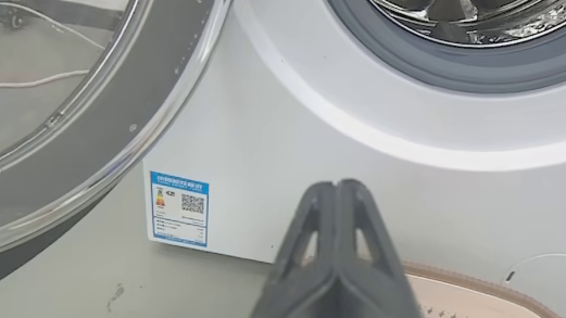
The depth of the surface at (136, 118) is 33.5 cm.
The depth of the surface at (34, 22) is 30.5 cm.
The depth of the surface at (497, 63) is 48.6 cm.
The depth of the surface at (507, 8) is 76.2 cm.
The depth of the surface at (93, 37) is 33.5 cm.
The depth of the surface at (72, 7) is 31.6 cm.
